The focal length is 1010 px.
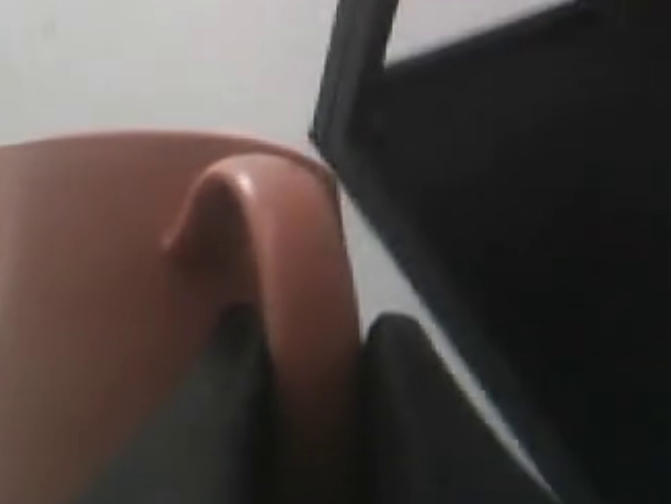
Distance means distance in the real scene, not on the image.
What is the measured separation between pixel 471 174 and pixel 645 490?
14.0 cm

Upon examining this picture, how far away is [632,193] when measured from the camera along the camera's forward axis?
434 mm

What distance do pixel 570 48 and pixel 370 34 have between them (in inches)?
6.13

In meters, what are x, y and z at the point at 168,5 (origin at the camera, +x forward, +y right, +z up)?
(0.469, -0.079, 0.116)

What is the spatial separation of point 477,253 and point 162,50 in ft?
0.553

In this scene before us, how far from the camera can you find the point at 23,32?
447mm

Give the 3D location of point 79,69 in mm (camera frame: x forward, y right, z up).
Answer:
(439, -112, 80)

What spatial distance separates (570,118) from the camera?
1.497 feet

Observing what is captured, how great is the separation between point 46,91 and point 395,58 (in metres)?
0.159

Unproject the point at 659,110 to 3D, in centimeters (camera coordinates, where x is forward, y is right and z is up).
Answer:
(46.6, 14.9, 6.5)

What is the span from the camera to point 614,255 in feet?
1.358

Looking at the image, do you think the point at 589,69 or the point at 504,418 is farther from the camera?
the point at 589,69

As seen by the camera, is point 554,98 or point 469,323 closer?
point 469,323

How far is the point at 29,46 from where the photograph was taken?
1.454ft

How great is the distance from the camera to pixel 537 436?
0.363 m

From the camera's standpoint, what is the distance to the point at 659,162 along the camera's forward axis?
0.446 metres

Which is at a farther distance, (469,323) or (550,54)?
(550,54)

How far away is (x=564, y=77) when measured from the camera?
47.2 centimetres

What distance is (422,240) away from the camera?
407 millimetres

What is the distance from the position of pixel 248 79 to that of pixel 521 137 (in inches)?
4.86

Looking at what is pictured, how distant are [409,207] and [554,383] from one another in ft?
0.293
